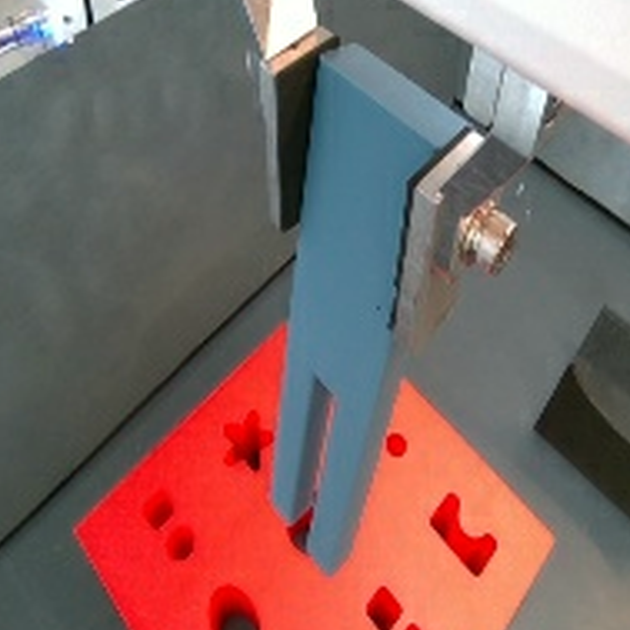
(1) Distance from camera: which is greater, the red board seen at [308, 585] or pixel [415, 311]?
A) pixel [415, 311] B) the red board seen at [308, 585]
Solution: B
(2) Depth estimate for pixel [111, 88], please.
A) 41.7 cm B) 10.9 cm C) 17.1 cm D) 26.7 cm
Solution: A
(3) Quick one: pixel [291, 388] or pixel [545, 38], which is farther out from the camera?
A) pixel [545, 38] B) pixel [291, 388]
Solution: B
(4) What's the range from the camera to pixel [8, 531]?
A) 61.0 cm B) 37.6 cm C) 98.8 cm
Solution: B
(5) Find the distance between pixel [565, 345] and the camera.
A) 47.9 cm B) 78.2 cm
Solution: A
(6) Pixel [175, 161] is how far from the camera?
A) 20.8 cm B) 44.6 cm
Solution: B
